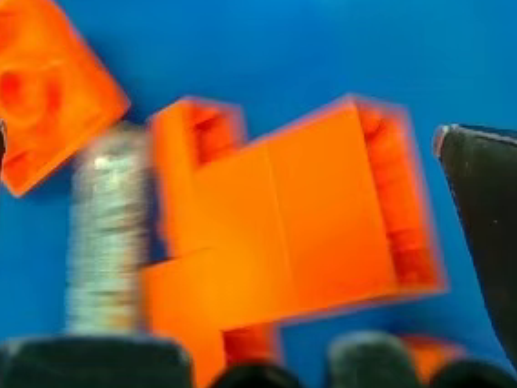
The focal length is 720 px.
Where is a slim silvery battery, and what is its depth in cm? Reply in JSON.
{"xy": [110, 228], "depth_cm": 14.6}
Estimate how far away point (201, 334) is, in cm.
13.4
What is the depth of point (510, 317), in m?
0.09
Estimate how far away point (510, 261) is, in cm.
8.6
